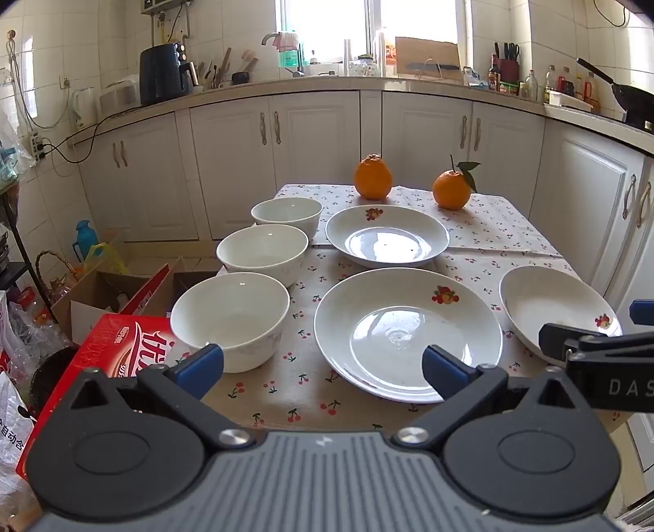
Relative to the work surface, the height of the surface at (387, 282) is 2 cm.
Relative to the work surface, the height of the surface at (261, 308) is 3 cm.
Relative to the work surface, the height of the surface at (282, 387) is 0 cm.
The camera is 22 cm above the work surface.
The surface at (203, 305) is 4 cm above the work surface.
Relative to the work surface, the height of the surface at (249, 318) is 2 cm.
